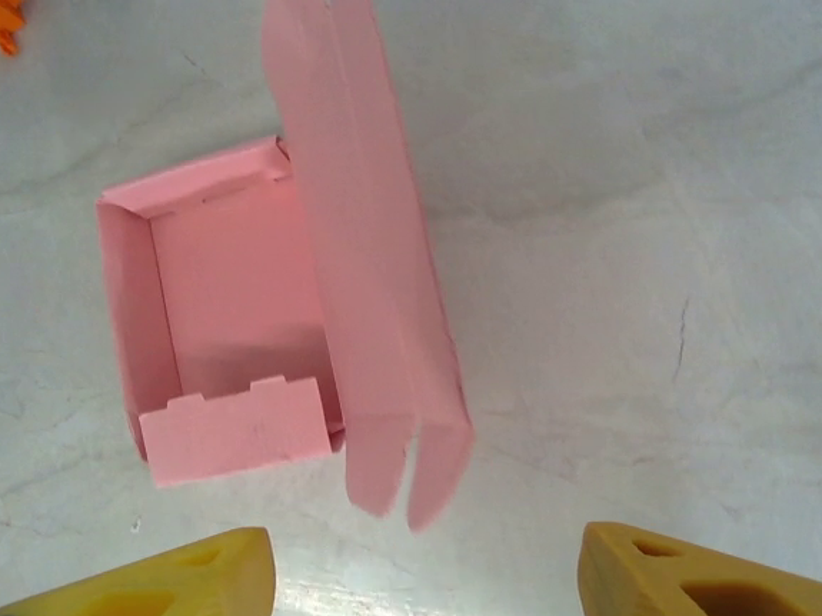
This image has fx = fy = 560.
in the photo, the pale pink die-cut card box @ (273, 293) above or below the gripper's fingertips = above
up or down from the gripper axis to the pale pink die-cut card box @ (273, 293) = down
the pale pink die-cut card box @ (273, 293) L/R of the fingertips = left
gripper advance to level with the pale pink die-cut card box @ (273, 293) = 237 mm
